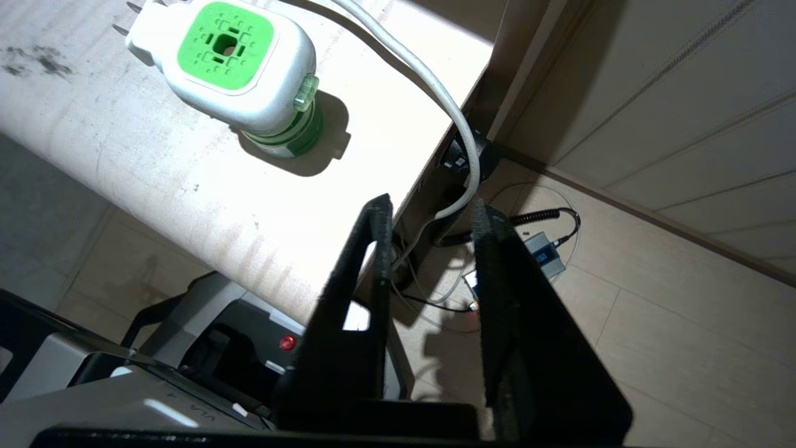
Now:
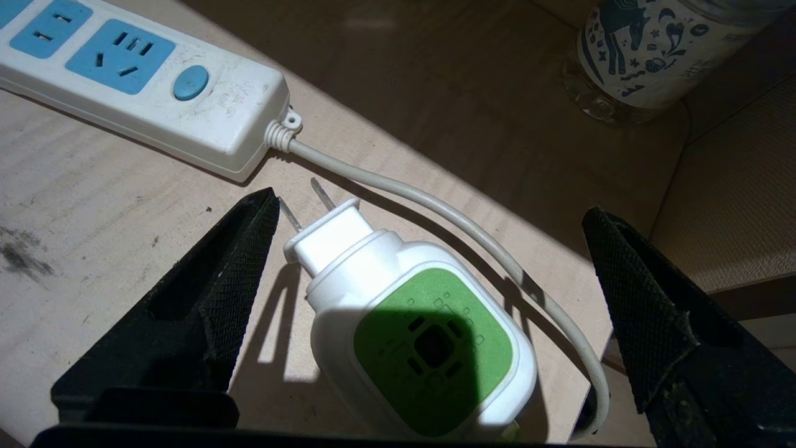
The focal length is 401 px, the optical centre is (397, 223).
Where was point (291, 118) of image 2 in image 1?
out of view
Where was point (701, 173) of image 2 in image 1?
out of view
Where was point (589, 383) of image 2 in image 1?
[450, 119]
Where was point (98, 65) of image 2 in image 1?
out of view
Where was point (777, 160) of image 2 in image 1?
out of view
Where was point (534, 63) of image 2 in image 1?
out of view
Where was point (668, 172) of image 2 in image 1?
out of view
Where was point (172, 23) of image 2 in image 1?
out of view
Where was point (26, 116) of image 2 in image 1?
out of view
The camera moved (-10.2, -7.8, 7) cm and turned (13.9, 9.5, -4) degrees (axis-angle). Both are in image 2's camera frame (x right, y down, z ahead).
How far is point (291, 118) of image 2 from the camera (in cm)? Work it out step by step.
Same point in image 1: out of view, so can't triangulate
Depth by eye: about 21.6 cm
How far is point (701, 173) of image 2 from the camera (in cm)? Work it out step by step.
Same point in image 1: out of view, so can't triangulate
Depth by eye: about 21.9 cm
